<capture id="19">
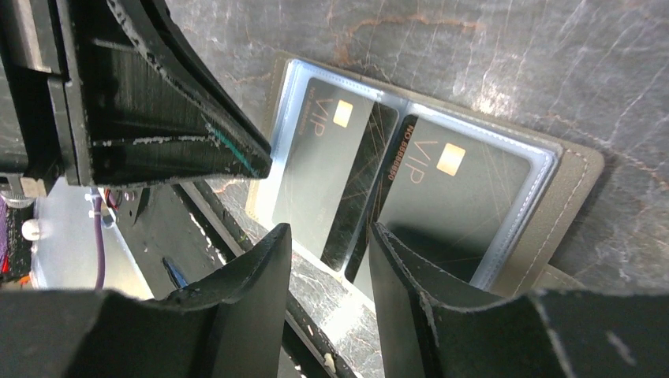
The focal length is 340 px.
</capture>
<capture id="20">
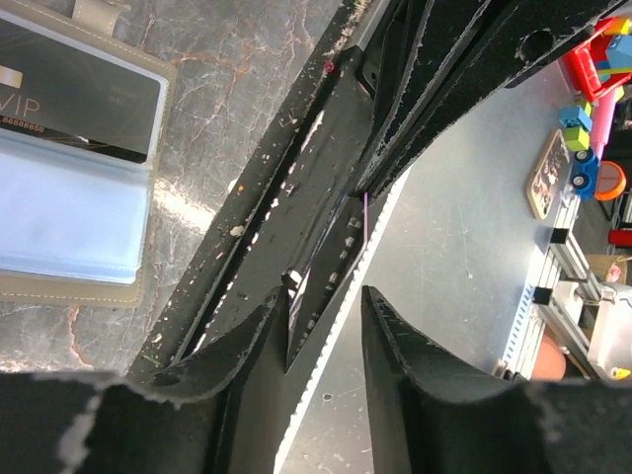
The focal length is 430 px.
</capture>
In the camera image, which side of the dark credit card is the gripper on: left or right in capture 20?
right
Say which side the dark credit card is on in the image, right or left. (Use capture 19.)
right
